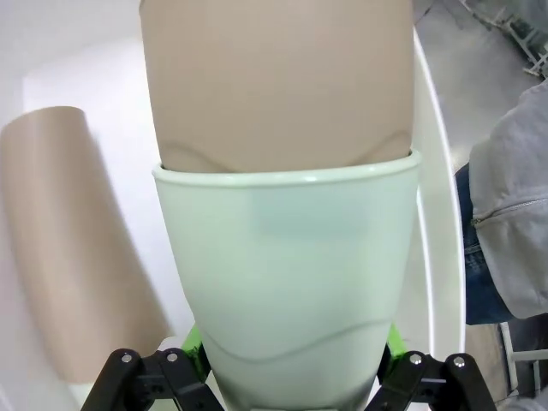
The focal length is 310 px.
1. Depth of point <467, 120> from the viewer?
approx. 1.902 m
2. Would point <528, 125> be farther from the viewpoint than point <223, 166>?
yes
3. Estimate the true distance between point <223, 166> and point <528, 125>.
approx. 0.494 m
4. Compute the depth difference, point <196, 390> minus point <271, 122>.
approx. 0.023 m
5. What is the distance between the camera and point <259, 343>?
approx. 0.077 m
